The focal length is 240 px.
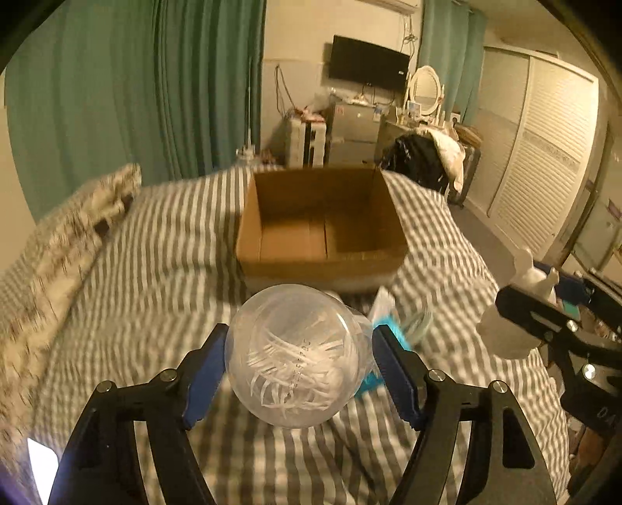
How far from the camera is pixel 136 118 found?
1177mm

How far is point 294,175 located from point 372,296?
9.17 inches

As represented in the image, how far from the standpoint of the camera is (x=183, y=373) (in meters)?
0.069

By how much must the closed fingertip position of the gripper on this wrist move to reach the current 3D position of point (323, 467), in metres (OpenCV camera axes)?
(0.019, 0.140, 0.022)

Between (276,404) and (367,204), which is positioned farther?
(367,204)

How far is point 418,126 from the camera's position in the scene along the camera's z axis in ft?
5.505

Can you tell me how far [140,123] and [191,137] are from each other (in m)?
0.575

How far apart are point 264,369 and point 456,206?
2.752 m

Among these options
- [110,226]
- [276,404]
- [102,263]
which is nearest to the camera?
[276,404]

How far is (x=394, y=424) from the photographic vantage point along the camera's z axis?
191 mm

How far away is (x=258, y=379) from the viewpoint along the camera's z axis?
3.51 inches

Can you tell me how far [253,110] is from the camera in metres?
1.742

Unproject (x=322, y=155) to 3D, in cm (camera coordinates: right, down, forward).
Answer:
(16.3, -84.0, 168.3)

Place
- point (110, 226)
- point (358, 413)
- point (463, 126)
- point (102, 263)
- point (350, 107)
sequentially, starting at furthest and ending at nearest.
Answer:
point (463, 126), point (350, 107), point (110, 226), point (102, 263), point (358, 413)

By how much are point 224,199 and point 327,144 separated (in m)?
1.537

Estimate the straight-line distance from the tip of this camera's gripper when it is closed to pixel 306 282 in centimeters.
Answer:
17.4

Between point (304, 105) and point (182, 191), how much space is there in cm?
182.7

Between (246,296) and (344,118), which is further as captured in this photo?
(344,118)

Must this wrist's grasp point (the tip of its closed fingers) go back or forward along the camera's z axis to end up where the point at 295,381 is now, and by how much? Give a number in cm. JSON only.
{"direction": "back", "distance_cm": 4.3}

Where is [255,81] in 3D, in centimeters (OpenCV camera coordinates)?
(-38.2, -155.4, 154.9)

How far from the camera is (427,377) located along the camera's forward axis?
0.068 meters

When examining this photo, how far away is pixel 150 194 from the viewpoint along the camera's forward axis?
17.39 inches

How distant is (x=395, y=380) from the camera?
3.04 inches

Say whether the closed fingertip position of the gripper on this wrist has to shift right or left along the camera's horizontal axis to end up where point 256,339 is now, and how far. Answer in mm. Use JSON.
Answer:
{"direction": "left", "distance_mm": 19}

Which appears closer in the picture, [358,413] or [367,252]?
[358,413]

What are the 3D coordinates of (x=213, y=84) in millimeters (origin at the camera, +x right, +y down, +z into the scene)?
(-744, -1536, 1499)

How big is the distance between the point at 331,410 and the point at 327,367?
0.069 feet
